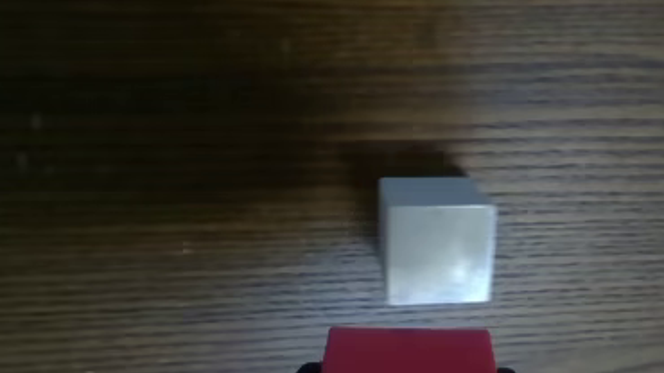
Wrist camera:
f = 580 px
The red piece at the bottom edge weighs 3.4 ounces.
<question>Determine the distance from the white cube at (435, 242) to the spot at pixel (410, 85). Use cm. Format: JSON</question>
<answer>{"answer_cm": 4.3}</answer>
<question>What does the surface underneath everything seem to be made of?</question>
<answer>It looks like wood, with a streaky brown grain.</answer>
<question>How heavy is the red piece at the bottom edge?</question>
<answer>3.4 ounces</answer>
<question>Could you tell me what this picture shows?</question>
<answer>A silvery-white cube sits on a brown wood-grain surface, with a dark shadow to the left and a red piece with black bits beside it at the bottom edge.</answer>
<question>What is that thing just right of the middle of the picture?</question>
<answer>It is a plain, silvery-white cube.</answer>
